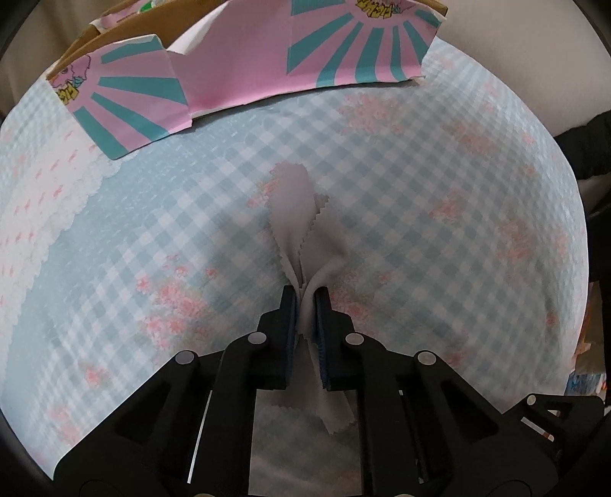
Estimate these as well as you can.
Query: Would point column 500, row 257 be farther from the viewpoint than point column 368, row 109? Return JSON.
Result: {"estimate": false}
Query: Would point column 250, row 295 be farther from the viewpoint than point column 165, row 126? Return JSON.
Result: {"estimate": false}
Query: Guess how far point column 163, row 156 is from the lens. I need it in inches. A rough figure will do. Return JSON.
Result: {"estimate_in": 6}
